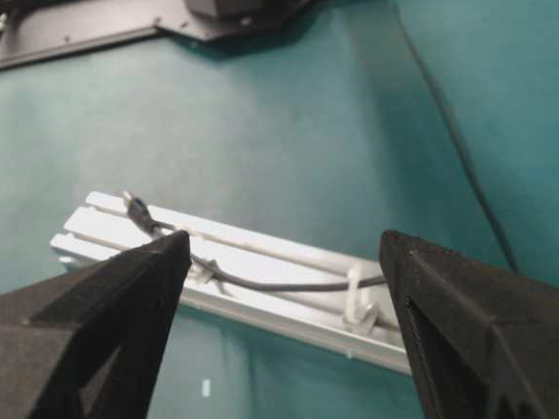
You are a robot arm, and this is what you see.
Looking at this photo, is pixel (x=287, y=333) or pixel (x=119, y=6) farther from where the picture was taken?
pixel (x=119, y=6)
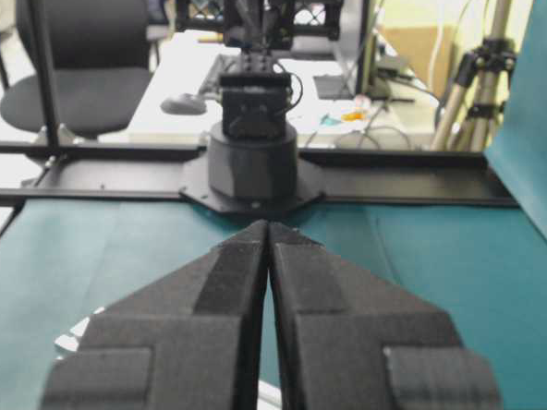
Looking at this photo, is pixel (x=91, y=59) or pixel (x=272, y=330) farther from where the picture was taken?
pixel (x=91, y=59)
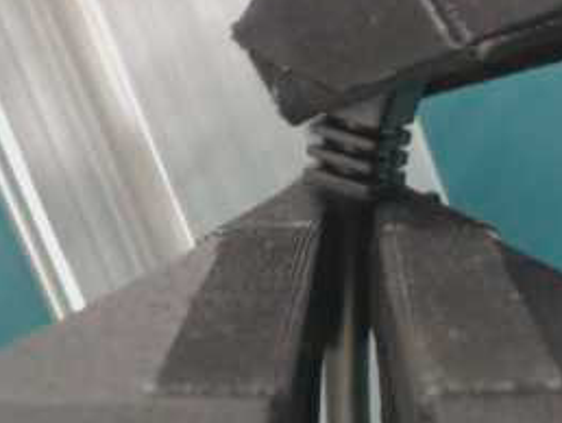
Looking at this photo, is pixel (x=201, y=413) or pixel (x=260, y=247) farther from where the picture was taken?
pixel (x=260, y=247)
